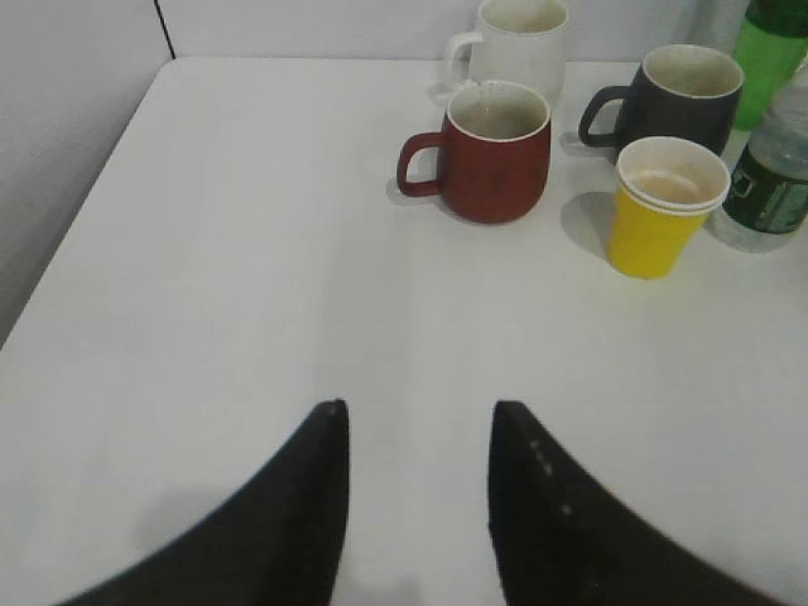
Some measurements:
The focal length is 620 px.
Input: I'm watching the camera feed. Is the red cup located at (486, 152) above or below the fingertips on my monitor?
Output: Above.
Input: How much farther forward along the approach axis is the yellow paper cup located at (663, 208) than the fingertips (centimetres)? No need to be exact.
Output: 29 cm.
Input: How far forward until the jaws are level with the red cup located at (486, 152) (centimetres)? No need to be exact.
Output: 35 cm.
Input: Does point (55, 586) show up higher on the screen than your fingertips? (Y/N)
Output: N.
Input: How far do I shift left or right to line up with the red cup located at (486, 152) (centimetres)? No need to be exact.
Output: 5 cm right.
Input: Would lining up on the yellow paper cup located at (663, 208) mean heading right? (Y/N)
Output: Y.
